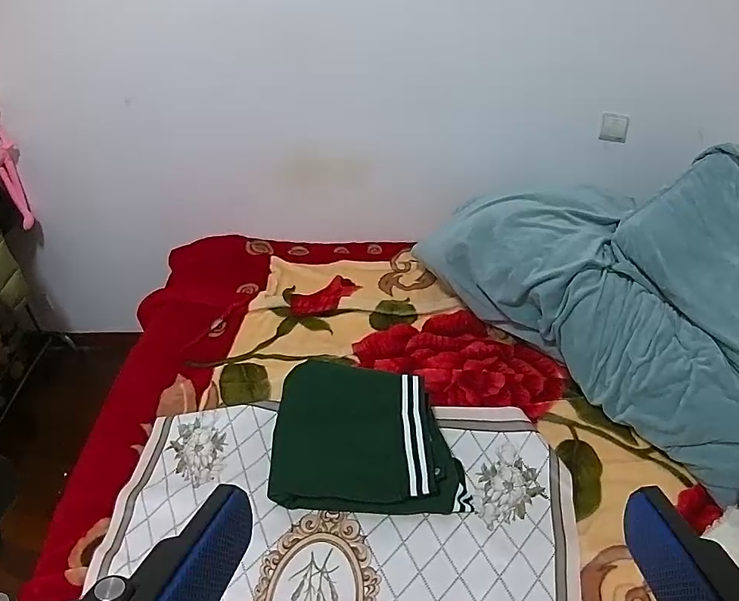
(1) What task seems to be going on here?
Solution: It looks like a piece of clothing is being folded on a mat on the bed.
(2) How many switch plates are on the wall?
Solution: There is one switch plate on the wall.
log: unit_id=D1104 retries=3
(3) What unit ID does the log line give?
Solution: D1104
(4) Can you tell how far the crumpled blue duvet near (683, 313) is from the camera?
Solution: about 78.1 centimetres
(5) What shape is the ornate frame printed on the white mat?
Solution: The printed frame is oval.
